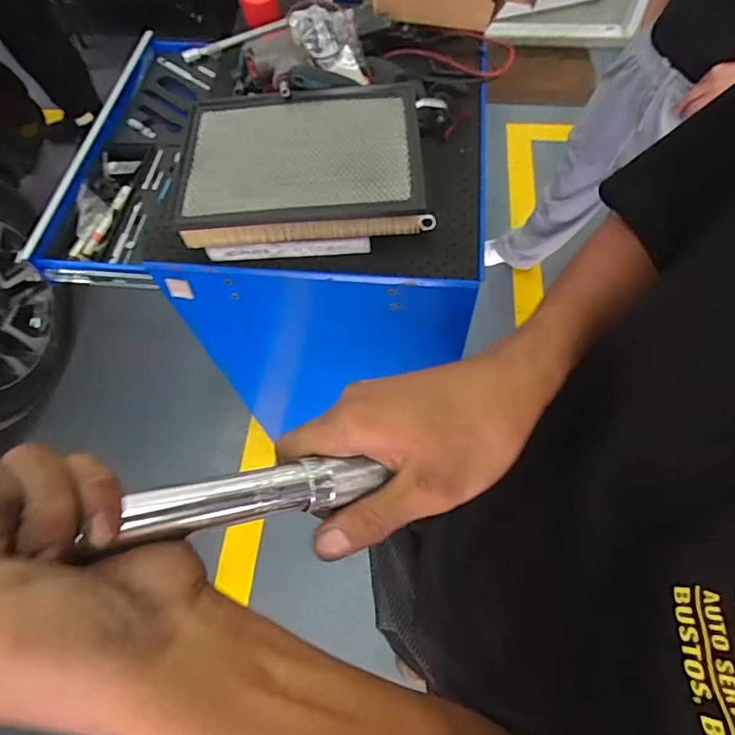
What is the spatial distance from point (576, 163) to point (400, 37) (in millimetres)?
644

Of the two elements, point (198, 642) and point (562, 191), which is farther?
point (562, 191)

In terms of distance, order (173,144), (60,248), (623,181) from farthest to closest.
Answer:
1. (173,144)
2. (60,248)
3. (623,181)

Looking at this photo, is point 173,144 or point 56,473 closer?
point 56,473

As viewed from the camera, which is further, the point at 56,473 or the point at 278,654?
the point at 278,654

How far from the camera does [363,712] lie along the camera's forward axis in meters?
0.22

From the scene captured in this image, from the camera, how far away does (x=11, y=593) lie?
15.1cm

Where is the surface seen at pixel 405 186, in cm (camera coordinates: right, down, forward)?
(5.0, -22.9, 60.8)

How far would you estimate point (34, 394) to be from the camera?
165.4cm

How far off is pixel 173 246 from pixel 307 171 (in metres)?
0.21

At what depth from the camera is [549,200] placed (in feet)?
4.57

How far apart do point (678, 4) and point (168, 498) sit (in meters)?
1.21

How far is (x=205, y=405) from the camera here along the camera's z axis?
6.404 feet

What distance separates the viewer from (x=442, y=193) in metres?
0.71

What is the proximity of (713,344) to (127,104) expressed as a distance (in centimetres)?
110.0

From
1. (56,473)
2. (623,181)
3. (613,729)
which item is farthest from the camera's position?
(623,181)

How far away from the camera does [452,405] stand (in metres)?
0.24

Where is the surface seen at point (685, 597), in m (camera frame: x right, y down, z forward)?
(0.133, 0.096, 0.202)

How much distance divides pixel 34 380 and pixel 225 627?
5.860 feet

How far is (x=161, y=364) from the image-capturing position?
1849mm

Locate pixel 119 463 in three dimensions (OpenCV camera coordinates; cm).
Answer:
(-91.6, 35.5, 184.4)

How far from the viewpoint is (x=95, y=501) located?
0.602ft

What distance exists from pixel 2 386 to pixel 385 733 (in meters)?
1.71
